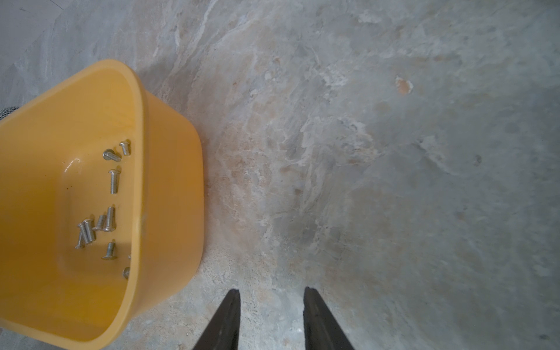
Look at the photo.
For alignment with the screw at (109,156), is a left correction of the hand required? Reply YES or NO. YES
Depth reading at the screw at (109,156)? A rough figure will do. 21 centimetres
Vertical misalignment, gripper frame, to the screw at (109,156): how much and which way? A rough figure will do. up: 2 centimetres
